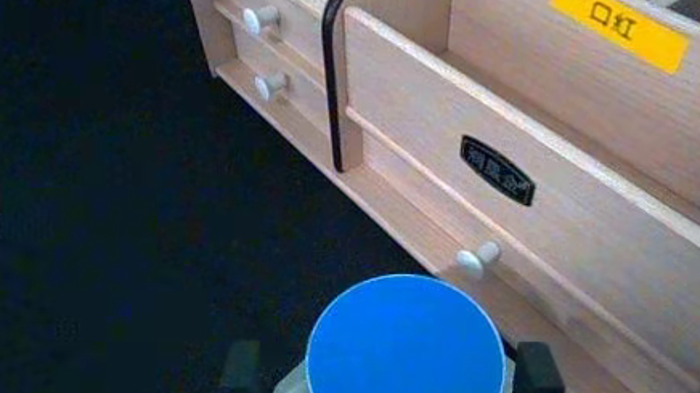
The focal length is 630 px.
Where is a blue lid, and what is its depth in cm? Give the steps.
Location: (403, 355)
Edges: (307, 367), (504, 367)
Apparent span = 504 - 307 = 197 px
Physical span ≈ 5.2 cm
Distance = focal length × physical span / apparent span = 630 × 5.2 / 197 = 16.6 cm
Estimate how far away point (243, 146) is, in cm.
31.0
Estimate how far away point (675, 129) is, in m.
0.206
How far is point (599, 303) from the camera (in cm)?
19.2
